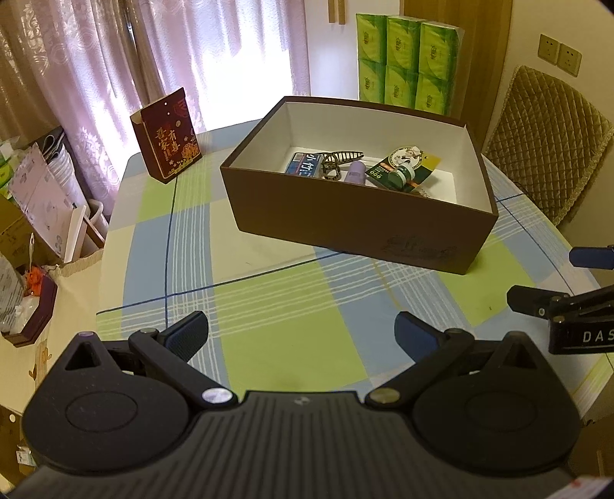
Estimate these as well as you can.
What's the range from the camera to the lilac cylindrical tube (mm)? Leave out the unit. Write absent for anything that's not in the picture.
457

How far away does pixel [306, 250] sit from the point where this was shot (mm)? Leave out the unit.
397

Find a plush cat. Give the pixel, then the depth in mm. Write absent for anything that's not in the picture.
absent

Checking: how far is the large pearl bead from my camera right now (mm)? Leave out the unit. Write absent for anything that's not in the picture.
absent

